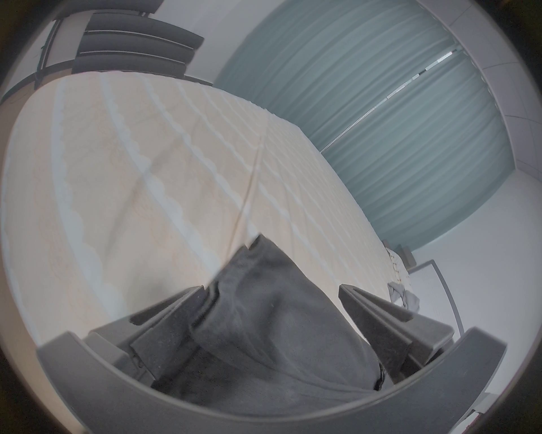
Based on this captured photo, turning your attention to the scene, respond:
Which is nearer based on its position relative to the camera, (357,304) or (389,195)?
(357,304)

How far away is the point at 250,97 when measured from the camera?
4.522ft

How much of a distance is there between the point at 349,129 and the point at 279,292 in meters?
1.596

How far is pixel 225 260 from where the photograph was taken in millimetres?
124

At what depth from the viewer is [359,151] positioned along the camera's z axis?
1.241 m

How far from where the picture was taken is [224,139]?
8.86 inches

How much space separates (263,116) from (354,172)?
1.241 m

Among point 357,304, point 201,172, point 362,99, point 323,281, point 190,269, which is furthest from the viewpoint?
point 362,99

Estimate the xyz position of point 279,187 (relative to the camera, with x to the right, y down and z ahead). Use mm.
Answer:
(17, -55, 268)

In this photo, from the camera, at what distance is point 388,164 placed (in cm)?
116.9

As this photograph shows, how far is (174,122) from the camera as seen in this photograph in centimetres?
16.1

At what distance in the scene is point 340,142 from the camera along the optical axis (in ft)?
4.193

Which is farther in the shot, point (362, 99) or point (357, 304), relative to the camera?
point (362, 99)

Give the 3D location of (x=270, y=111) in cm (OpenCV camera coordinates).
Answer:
(-0.2, -115.5, 139.0)

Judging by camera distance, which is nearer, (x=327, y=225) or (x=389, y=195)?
(x=327, y=225)

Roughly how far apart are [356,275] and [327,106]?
152.6cm

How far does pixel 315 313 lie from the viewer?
14.1 cm

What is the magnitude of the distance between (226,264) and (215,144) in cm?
17.4

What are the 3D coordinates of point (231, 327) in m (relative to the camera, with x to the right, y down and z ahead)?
(-0.027, 0.078, 0.087)

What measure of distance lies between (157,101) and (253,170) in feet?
0.645

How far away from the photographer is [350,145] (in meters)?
1.250

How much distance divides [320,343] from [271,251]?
11.8cm

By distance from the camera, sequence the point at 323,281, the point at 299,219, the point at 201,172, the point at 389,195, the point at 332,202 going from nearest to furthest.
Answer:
1. the point at 201,172
2. the point at 323,281
3. the point at 299,219
4. the point at 332,202
5. the point at 389,195
